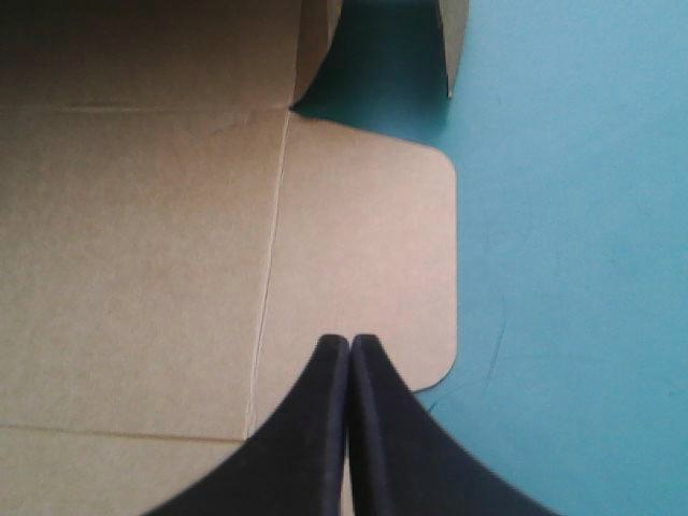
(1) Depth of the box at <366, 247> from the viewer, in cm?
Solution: The camera is 27.7 cm from the box at <366, 247>.
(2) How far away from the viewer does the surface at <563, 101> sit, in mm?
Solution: 297 mm or so.
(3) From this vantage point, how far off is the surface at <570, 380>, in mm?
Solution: Maybe 245 mm.
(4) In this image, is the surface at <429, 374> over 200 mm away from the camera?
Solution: yes
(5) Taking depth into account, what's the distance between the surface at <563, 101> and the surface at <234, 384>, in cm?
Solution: Looks like 23.2 cm.
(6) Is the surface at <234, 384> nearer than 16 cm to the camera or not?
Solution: no
